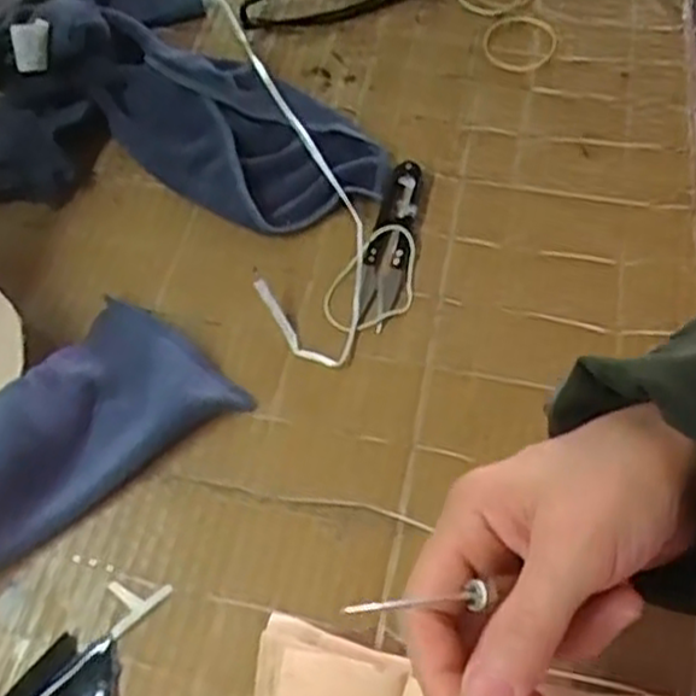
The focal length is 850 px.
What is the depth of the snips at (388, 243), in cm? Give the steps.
Edges: (401, 162), (383, 314)
Actual span: about 8.3 cm
Apparent span = sqrt((401 - 383)^2 + (314 - 162)^2) = 153 px
Distance = focal length * actual span / apparent span = 850 * 8.3 / 153 = 46.1 cm
